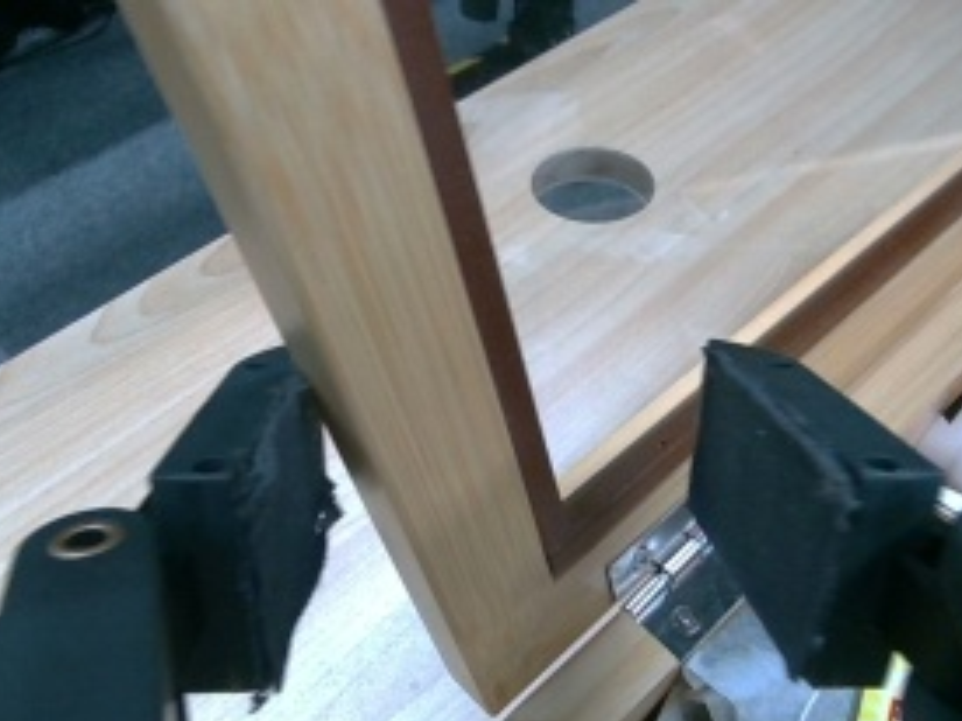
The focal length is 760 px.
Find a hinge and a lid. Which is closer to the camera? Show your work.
Hinge: at (676, 589), depth ≈ 12.8 cm
Lid: at (809, 145), depth ≈ 32.0 cm
Depths: 12.8 < 32.0
Closer: hinge
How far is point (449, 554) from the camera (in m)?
0.092
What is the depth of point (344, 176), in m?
0.069
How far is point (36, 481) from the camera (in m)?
0.237
